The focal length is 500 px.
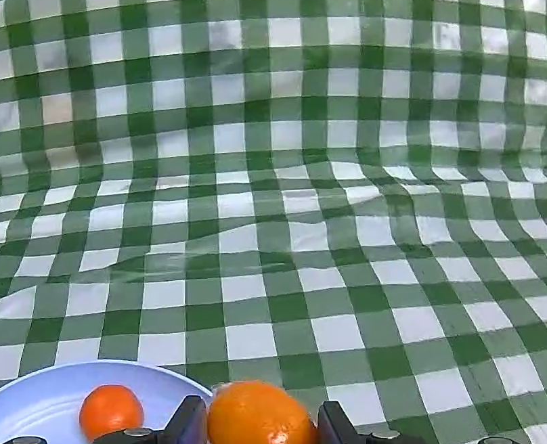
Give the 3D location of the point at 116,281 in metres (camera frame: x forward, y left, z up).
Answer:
(0.391, 0.126, -0.046)

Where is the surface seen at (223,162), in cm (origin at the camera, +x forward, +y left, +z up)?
(54.8, 5.4, 6.6)

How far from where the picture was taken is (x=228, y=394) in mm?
139

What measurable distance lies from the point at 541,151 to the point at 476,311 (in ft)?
1.044

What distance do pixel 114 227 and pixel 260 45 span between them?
237mm

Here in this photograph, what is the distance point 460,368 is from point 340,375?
8.5cm

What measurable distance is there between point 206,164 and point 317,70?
0.157 m

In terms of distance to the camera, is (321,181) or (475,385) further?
(321,181)

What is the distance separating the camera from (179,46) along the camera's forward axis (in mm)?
499

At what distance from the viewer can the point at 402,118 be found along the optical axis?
0.554m

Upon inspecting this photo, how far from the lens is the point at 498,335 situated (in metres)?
0.342

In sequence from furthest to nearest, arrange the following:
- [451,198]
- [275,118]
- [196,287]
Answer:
[275,118] > [451,198] > [196,287]

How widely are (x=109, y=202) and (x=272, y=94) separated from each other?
7.97 inches

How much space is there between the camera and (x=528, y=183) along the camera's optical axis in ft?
1.681

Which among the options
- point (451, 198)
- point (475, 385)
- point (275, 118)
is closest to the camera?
point (475, 385)

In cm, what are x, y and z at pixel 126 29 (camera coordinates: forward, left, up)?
(48.3, 14.8, 20.3)

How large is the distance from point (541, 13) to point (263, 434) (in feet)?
1.974

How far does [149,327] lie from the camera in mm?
351

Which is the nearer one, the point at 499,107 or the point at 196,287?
the point at 196,287

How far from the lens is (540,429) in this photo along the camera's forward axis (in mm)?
275

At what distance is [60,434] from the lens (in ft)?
0.874

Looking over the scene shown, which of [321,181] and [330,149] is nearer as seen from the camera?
[321,181]

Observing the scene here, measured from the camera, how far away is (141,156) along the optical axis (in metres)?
0.534
